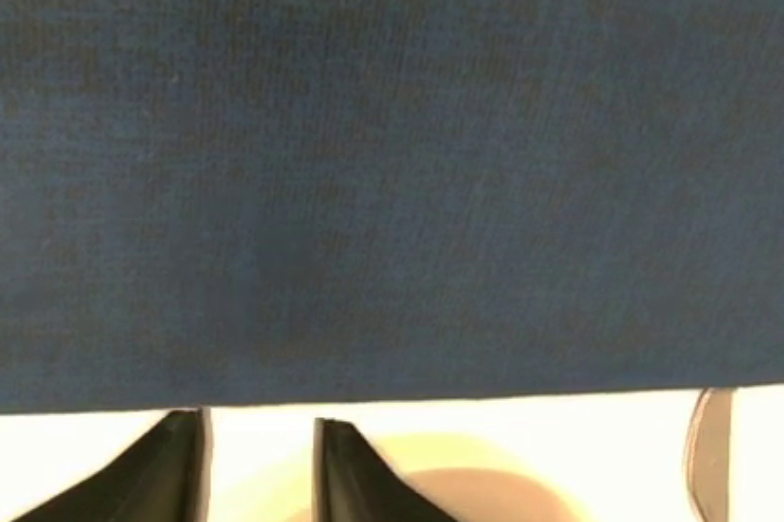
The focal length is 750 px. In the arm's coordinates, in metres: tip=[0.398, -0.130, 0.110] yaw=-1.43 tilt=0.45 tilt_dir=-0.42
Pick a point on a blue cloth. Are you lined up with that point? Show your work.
Blue cloth: at (154, 147)
Spot straight below the gripper: (194, 261)
Offset right in the picture ≈ -0.010 m
Offset up in the picture ≈ 0.036 m
Picture right, in the arm's axes = (cos(yaw), sin(yaw)) = (cos(-1.43), sin(-1.43)) = (0.140, -0.990)
Picture up, in the arm's axes = (-sin(yaw), cos(yaw)) = (0.990, 0.140)
Move = offset right × picture right + offset up × picture up = -0.010 × (0.140, -0.990) + 0.036 × (0.990, 0.140) = (0.034, 0.015) m
Goal = tip + move = (0.398, -0.130) + (0.034, 0.015) = (0.432, -0.115) m
Distance to move = √(0.034² + 0.015²) = 0.037 m
Lined up (within 0.02 m)? 0.037 ≥ 0.02, so no
